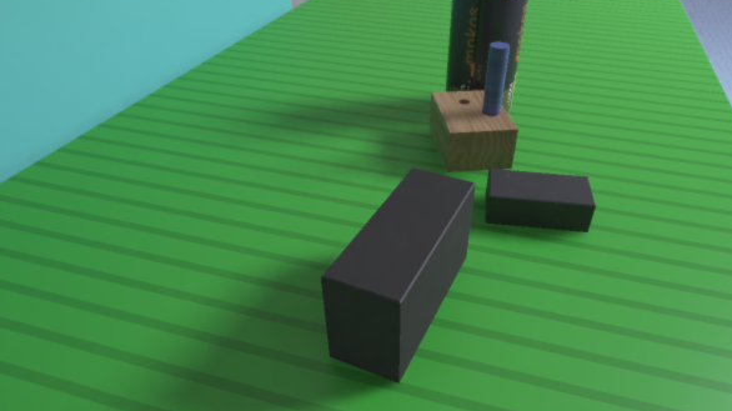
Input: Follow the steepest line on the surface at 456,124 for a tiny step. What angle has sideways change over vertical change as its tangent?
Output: ~90 deg
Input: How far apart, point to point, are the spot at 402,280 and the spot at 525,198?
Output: ~0.15 m
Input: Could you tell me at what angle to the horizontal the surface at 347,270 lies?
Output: ~0 deg
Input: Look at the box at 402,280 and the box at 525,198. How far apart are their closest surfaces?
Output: ~0.04 m
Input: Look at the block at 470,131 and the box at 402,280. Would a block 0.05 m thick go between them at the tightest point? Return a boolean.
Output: true
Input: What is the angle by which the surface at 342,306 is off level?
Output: ~90 deg
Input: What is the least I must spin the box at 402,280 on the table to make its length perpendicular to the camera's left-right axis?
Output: ~28 deg
